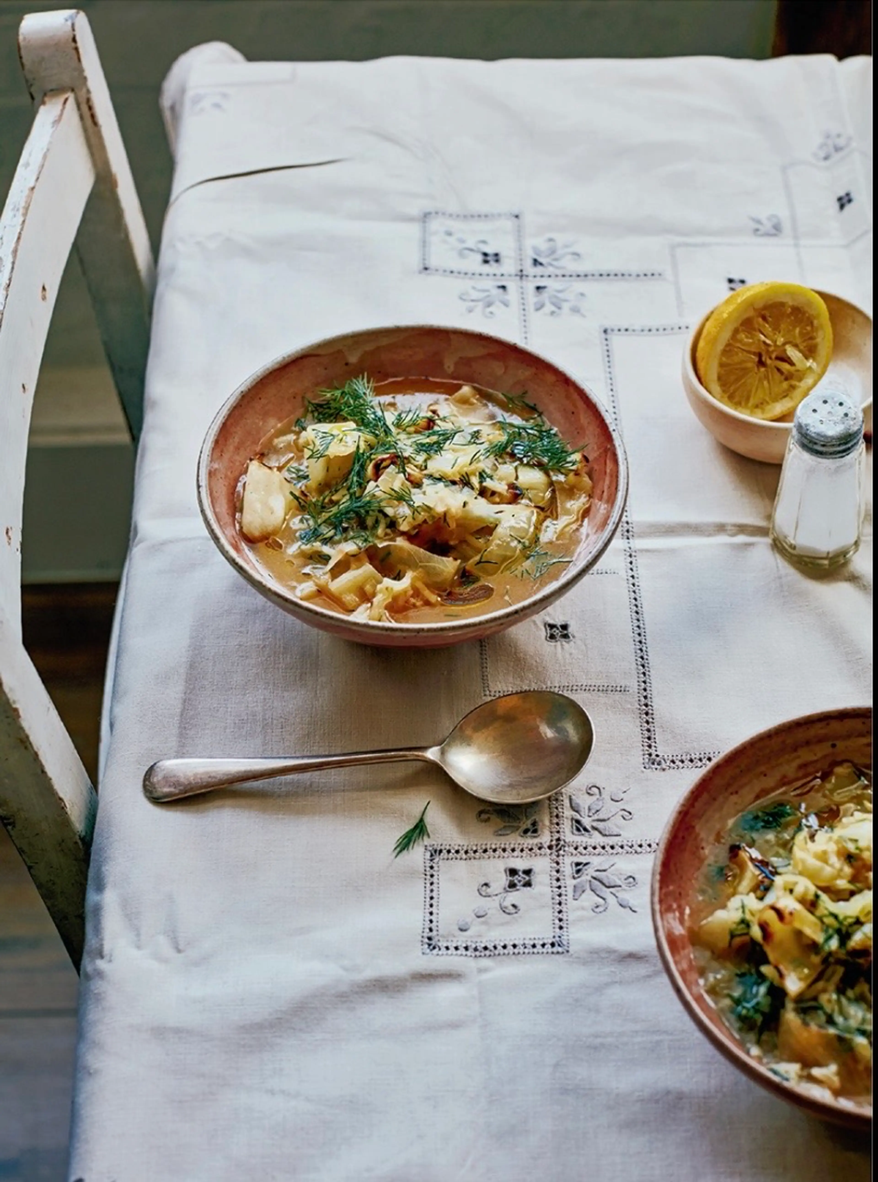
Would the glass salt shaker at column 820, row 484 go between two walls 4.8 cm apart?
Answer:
Yes.
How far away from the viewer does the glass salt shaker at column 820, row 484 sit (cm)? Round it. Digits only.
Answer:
76
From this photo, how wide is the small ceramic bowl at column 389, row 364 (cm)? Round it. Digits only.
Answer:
18
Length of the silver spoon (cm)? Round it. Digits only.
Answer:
17
